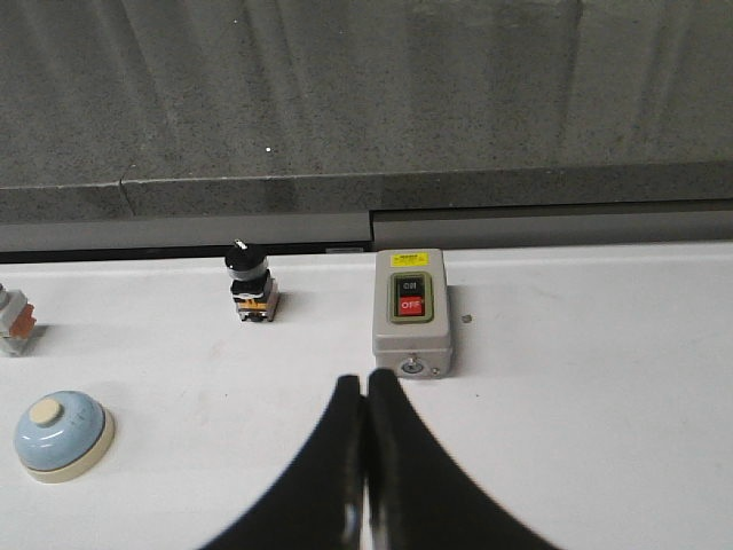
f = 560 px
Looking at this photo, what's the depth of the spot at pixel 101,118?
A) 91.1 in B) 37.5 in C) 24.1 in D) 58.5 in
C
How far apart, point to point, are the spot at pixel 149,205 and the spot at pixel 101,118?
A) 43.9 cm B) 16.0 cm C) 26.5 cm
B
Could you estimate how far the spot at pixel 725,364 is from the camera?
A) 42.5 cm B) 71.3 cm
A
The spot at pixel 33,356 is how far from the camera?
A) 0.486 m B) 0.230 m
A
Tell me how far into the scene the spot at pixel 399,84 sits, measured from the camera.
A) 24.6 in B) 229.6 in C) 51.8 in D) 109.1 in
A
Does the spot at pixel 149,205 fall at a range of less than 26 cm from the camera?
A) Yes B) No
B
